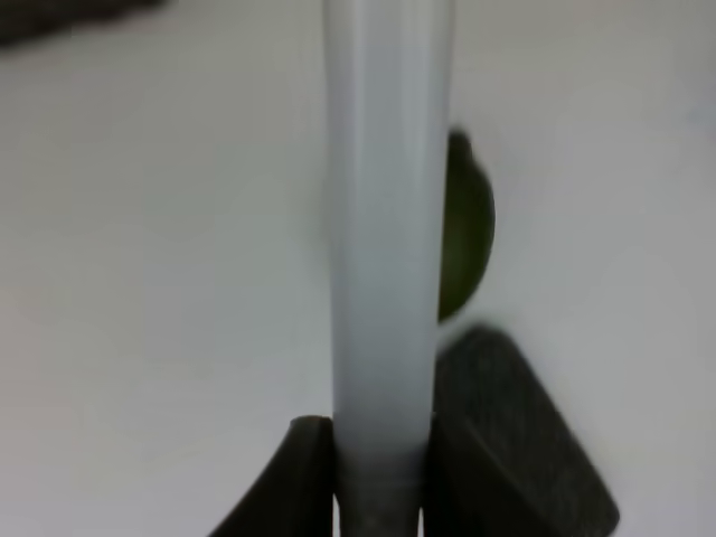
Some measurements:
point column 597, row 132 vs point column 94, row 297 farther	Point column 597, row 132.
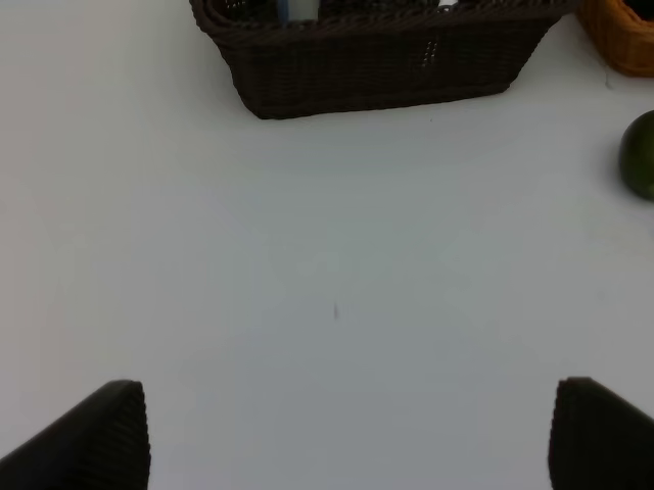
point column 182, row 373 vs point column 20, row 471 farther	Point column 182, row 373.
